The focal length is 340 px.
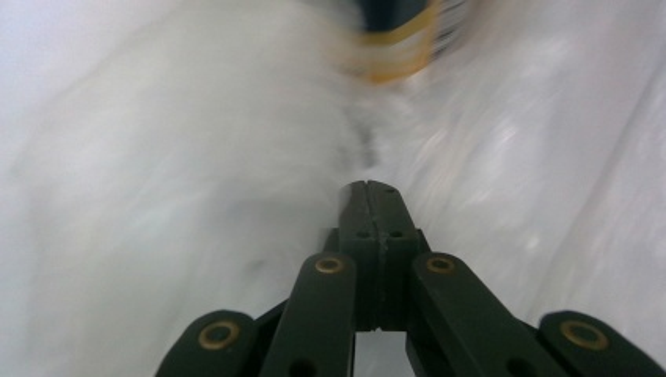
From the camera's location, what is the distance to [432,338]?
0.220 ft

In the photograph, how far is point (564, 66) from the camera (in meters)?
0.138

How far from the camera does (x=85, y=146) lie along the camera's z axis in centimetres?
12.5

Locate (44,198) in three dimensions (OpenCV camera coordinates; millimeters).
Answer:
(-102, 3, 120)

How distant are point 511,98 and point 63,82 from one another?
0.565ft

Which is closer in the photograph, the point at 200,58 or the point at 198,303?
the point at 198,303

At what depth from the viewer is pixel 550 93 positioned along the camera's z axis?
5.33 inches

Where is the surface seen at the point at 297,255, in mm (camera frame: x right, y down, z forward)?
(-12, 22, 112)

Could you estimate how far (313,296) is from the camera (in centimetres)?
6.4

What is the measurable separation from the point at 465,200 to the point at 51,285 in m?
0.146

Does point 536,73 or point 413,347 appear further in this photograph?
point 536,73

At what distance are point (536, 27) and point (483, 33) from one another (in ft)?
0.074

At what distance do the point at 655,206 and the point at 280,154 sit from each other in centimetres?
13.5

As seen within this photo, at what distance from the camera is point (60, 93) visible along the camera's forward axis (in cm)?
13.1

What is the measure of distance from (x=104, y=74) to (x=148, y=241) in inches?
3.07

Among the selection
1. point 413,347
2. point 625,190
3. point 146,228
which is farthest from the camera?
point 625,190

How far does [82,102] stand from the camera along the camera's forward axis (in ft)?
0.425

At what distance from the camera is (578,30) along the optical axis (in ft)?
0.468

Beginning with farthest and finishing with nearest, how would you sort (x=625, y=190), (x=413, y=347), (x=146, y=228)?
(x=625, y=190)
(x=146, y=228)
(x=413, y=347)

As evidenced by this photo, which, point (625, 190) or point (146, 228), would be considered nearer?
point (146, 228)

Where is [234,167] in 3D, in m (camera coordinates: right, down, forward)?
(-0.034, -0.007, 0.117)

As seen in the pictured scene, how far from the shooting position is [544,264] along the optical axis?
108mm

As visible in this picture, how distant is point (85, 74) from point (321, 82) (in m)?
0.093
